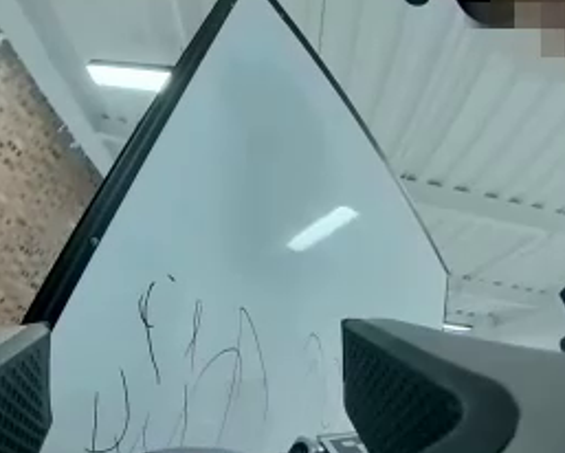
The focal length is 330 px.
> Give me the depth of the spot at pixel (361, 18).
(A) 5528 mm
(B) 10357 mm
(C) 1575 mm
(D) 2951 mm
C
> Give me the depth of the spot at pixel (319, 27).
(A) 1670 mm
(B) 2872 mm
A
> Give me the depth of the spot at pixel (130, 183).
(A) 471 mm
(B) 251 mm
B
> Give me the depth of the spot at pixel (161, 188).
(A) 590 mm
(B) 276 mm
B
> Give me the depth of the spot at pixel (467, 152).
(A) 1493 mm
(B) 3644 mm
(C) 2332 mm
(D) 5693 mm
C
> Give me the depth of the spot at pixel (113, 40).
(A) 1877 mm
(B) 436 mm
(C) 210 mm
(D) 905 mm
A
